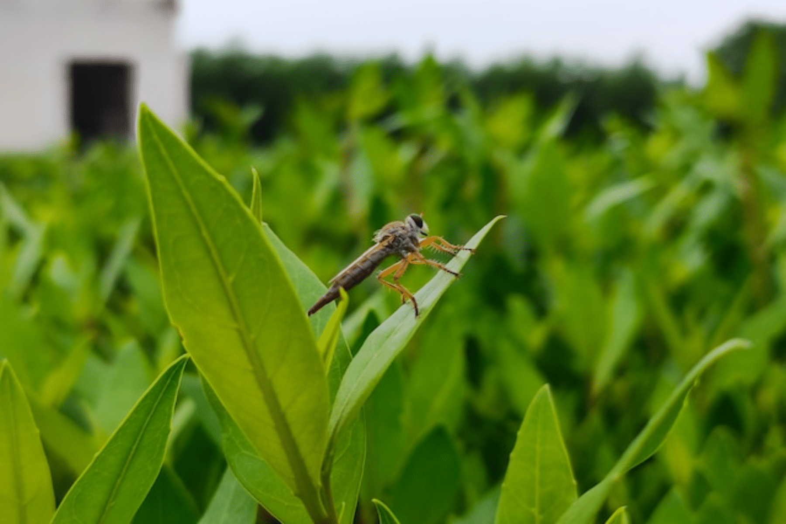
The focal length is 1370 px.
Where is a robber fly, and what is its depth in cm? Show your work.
Position in the image: (384, 249)
Edges: (308, 310), (440, 236)
Size in the image = √((440 − 308)² + (310 − 236)²) = 151 px
True size ≈ 2.3 cm
Depth = focal length × true size / size in the image = 1370 × 2.3 / 151 = 20.9 cm
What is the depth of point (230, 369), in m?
0.169
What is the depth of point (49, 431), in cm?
22.5
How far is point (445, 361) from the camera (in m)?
0.253
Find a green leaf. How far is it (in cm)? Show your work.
Position in the image: (236, 309)
Edges: (145, 108), (322, 514)
Size in the image = √((322 − 145)² + (514 − 108)²) = 443 px
True size ≈ 5.3 cm
Depth = focal length × true size / size in the image = 1370 × 5.3 / 443 = 16.4 cm
